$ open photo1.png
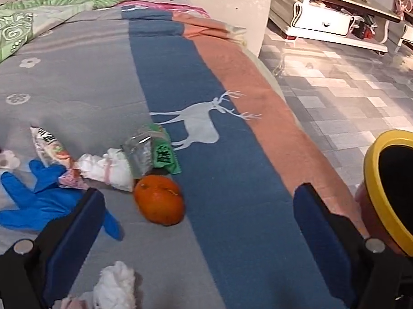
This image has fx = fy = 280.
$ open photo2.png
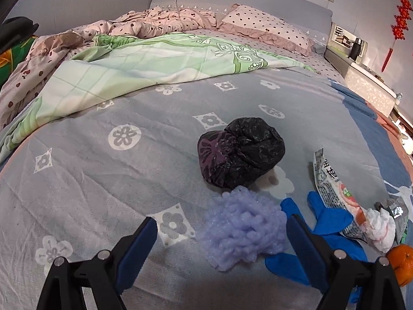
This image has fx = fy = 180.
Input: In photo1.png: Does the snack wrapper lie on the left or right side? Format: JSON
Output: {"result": "left"}
